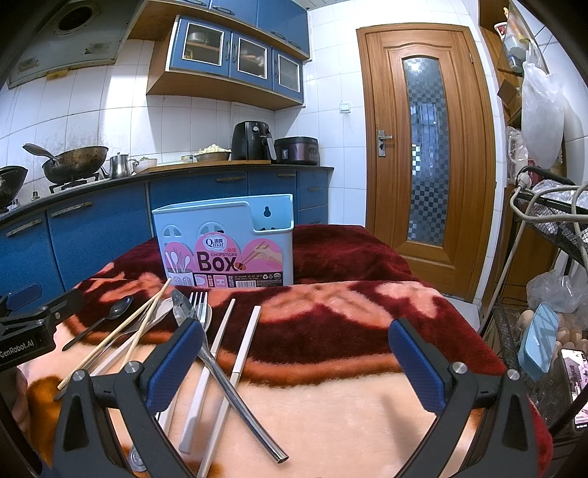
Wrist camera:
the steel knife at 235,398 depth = 11.4 cm
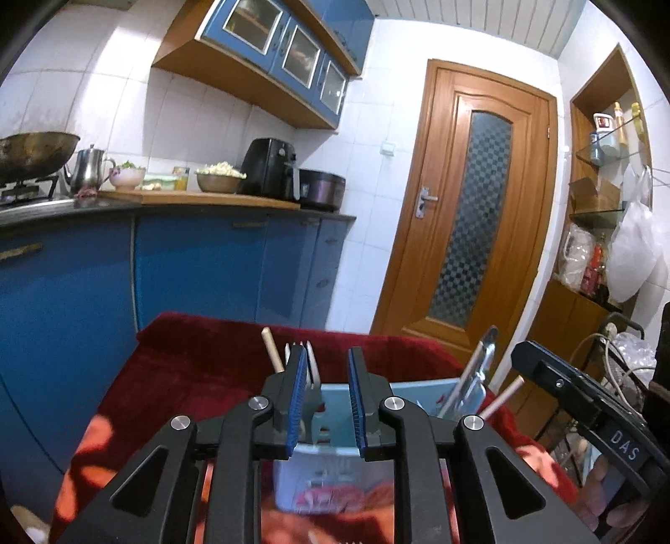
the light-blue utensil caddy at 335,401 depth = 19.1 cm
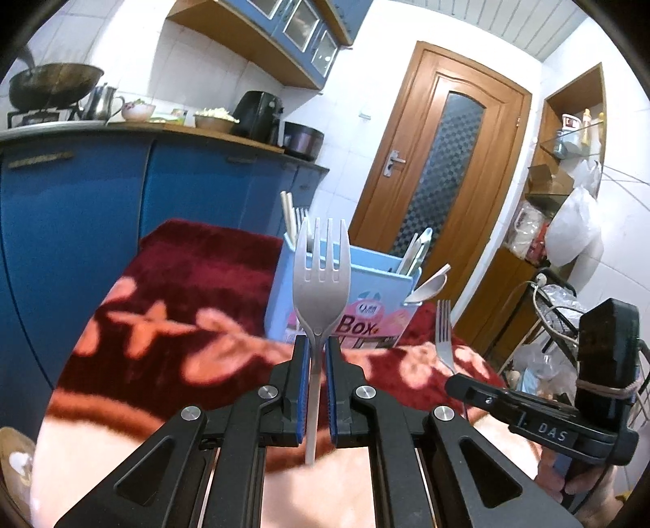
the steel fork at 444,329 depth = 19.0 cm
